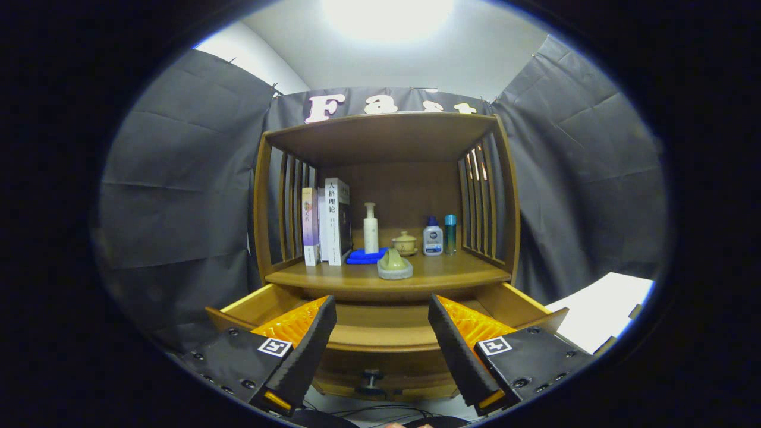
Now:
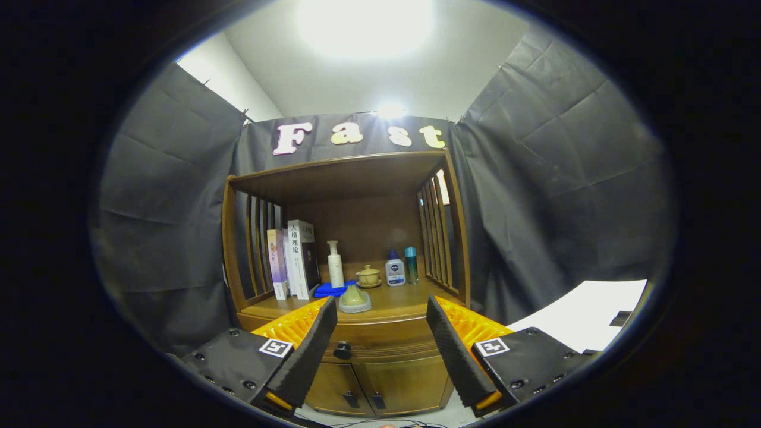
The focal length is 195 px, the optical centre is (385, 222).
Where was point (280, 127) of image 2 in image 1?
[312, 98]
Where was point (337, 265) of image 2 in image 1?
[374, 229]
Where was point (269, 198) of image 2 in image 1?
[304, 159]
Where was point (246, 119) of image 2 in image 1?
[275, 92]
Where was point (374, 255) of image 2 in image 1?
[413, 221]
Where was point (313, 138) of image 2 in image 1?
[346, 108]
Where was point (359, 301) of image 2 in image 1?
[401, 265]
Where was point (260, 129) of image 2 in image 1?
[290, 100]
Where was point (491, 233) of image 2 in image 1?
[525, 213]
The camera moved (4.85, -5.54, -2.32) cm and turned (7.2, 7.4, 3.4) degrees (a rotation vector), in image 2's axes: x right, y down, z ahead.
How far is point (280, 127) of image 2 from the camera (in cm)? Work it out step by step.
Same point in image 1: (312, 98)
Lens distortion: too large to triangulate
Depth by eye: about 120.3 cm
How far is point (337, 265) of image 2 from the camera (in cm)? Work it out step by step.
Same point in image 1: (374, 229)
Lens distortion: too large to triangulate
Depth by eye: about 61.2 cm
